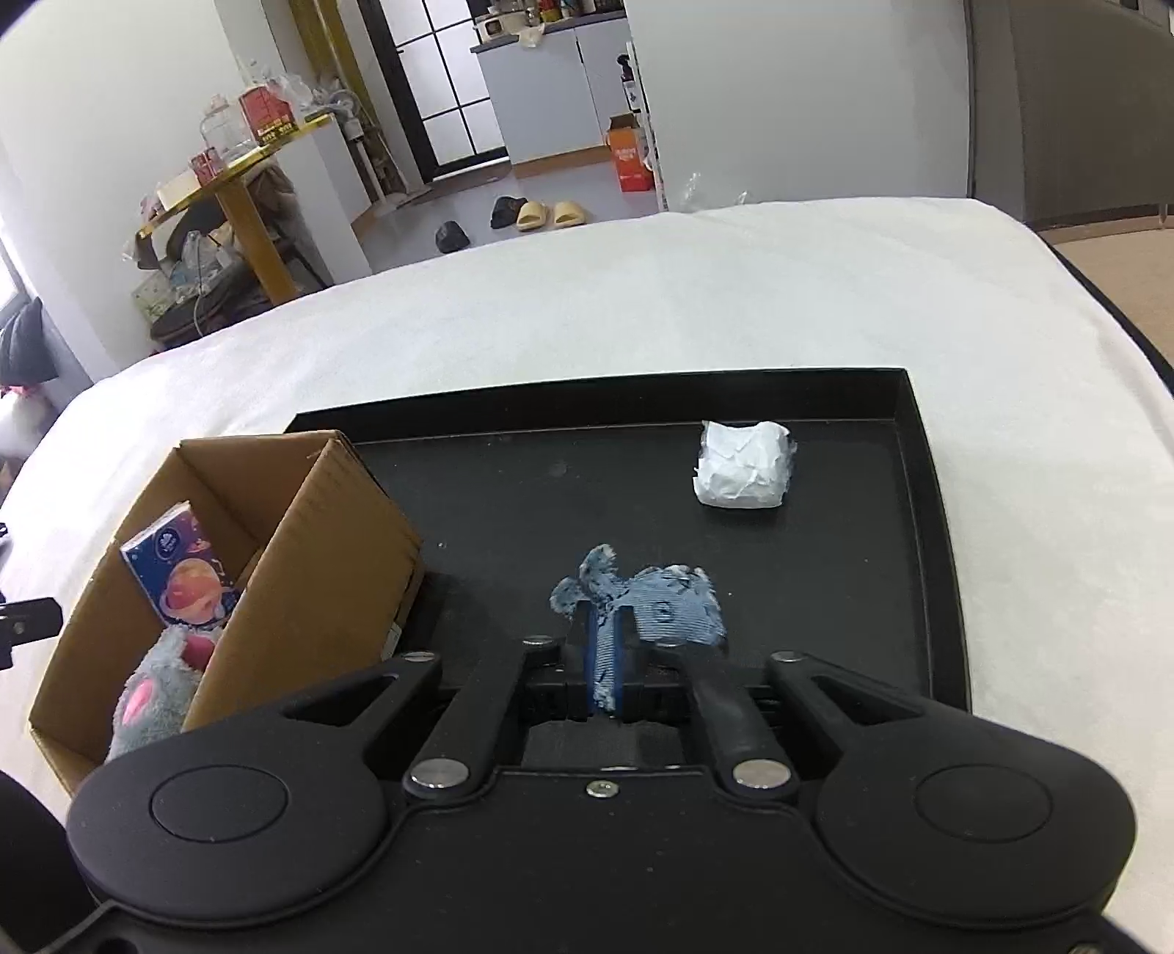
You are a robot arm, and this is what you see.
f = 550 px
Measured across, the white crumpled wad at (743, 474) comes to 4.6cm.
Along the camera's viewing axis, the black tray at (929, 529) is 20.7cm out.
The 3D distance between the black tray at (929, 529) and the white crumpled wad at (743, 474) comes to 8.9cm.
The distance between the lens and the white crumpled wad at (743, 474) is 24.1cm.
